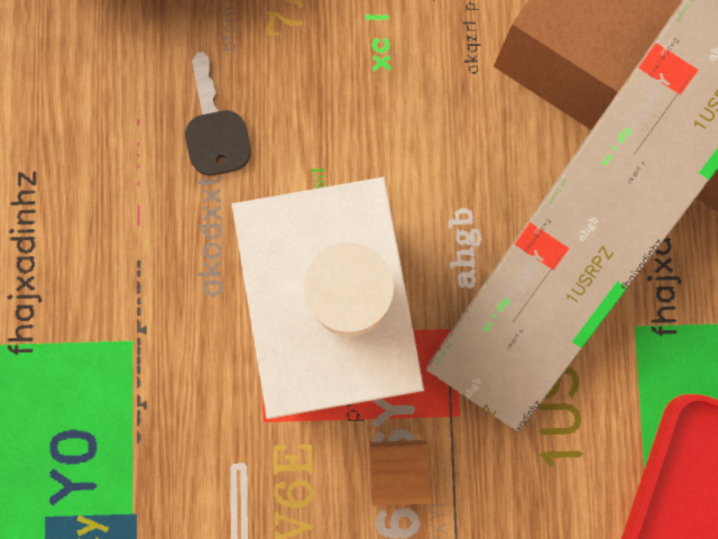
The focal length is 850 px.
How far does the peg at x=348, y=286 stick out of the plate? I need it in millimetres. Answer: 33mm
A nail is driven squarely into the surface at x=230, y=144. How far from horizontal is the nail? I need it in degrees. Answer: 90°
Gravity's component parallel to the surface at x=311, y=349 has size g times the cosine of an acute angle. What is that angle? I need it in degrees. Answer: 90°
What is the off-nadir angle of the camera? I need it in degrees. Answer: 7°
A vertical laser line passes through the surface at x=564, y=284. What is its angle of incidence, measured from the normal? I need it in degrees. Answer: 21°
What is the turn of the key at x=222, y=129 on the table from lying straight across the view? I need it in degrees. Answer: 78°
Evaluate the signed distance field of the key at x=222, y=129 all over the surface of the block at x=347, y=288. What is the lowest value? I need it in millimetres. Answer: 30mm
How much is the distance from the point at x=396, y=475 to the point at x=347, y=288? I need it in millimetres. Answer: 109mm
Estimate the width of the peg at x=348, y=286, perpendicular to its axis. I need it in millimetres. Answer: 25mm
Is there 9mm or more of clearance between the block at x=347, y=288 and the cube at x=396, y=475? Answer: Yep
